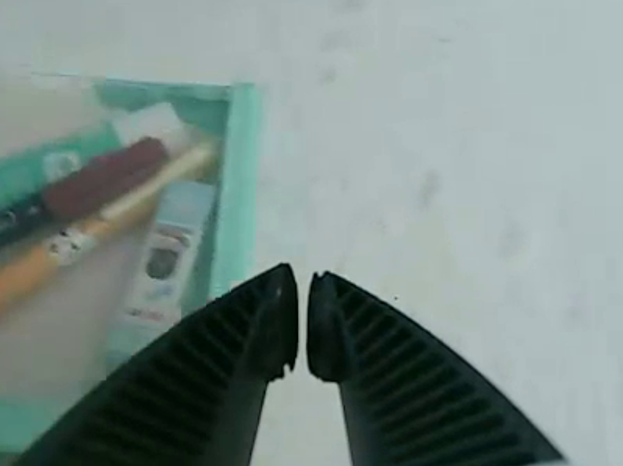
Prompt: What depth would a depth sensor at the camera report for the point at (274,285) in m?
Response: Roughly 0.127 meters

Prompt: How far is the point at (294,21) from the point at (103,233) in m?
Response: Roughly 0.118 meters

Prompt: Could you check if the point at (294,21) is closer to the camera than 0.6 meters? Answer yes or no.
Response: Yes

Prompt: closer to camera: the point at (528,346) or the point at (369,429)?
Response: The point at (369,429)

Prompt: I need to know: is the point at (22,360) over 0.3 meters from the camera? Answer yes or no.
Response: No

